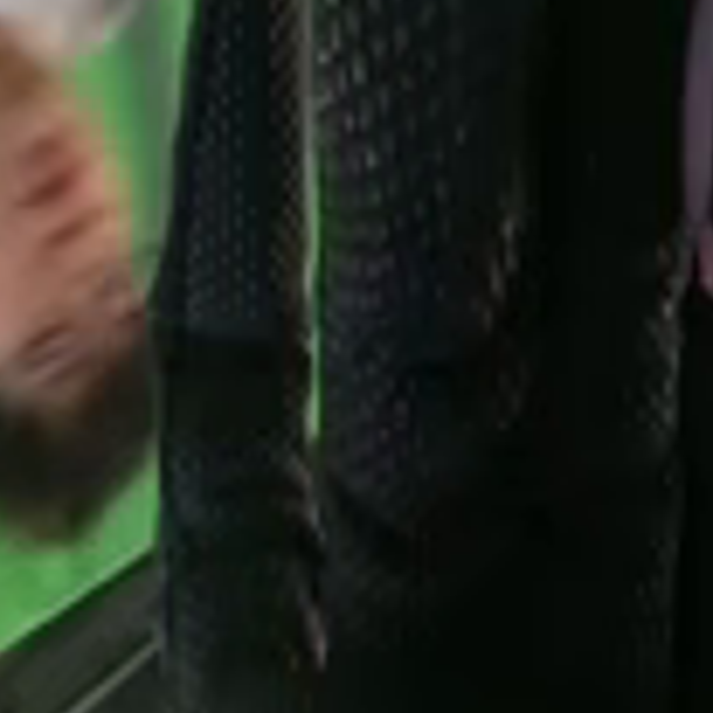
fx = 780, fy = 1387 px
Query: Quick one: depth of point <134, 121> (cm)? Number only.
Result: 119.3
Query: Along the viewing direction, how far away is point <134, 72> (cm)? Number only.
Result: 117.1
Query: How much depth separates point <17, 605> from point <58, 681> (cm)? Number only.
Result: 96.7
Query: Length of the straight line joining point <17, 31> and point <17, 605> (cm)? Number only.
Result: 85.7
